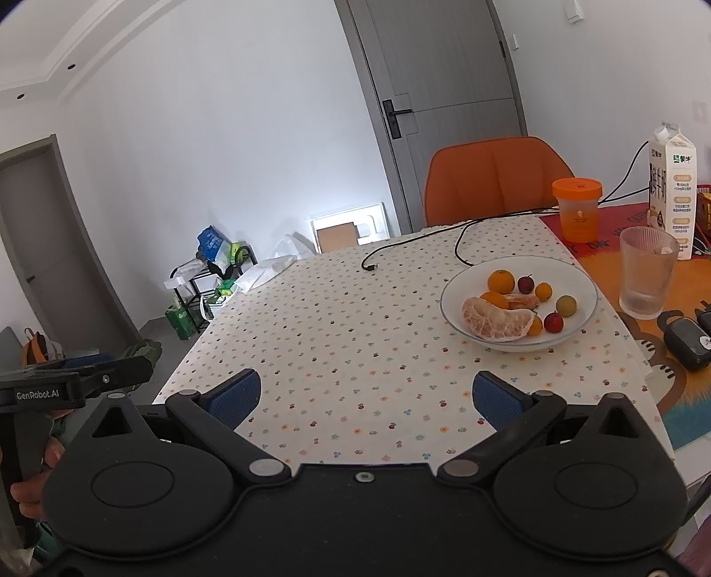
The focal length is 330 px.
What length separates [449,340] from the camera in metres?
0.404

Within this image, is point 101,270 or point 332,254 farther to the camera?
point 101,270

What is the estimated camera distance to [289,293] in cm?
66.4

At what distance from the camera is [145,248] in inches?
87.08

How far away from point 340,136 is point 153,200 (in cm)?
145.7

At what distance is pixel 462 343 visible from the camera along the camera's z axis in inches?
15.38

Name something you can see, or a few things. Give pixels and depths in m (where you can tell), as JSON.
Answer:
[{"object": "white bowl", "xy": [582, 284], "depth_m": 0.363}, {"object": "orange-lidded jar", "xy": [578, 209], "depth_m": 0.489}, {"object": "milk carton", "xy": [673, 191]}, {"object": "black cable", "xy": [462, 235]}, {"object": "orange chair", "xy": [493, 182], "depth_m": 0.886}, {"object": "ribbed glass", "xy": [647, 278]}]

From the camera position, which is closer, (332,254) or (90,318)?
(332,254)

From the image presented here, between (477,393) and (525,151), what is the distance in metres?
0.947

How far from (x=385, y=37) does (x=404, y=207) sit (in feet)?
3.403

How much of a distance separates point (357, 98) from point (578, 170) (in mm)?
1222

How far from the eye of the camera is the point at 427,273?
1.880ft

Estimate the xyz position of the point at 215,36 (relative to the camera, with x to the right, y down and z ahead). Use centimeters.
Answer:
(-92.9, -159.7, 143.6)

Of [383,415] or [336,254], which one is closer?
[383,415]

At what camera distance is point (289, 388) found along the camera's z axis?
0.406m

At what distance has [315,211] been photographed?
200.4cm

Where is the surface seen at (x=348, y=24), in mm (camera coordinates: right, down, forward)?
(-93, -1501, 1398)

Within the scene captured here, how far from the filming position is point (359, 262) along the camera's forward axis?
705mm
